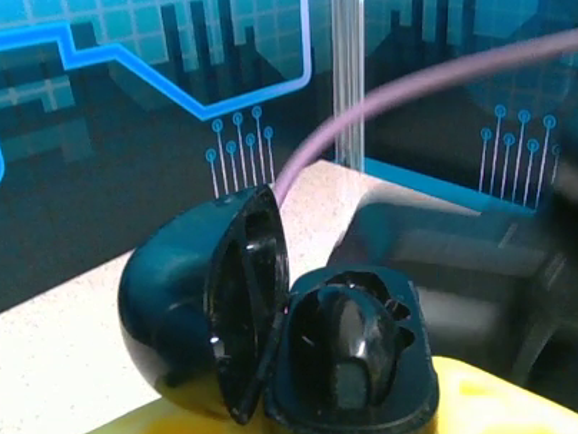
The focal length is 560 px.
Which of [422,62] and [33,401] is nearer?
[33,401]

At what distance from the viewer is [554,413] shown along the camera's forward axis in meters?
0.07

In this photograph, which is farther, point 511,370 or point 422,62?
point 422,62

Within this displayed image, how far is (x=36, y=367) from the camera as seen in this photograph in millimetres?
579

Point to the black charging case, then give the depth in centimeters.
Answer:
[348, 383], 5.7 centimeters

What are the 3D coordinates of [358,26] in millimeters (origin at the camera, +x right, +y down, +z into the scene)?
(113, -308, 881)

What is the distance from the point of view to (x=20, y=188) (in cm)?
63.9

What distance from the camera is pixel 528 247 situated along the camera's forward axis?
0.17m

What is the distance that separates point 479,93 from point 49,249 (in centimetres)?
60.7

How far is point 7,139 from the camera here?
2.015ft

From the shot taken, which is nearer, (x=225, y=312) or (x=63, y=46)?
(x=225, y=312)

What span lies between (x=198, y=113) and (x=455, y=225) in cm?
64.2

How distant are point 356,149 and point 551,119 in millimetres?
353

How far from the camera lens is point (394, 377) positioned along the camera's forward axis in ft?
0.20

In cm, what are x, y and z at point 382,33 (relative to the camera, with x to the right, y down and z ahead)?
(15.0, -29.2, 86.4)

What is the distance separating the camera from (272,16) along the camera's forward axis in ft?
2.65

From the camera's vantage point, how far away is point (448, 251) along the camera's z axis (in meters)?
0.15

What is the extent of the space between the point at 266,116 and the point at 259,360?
0.81 meters
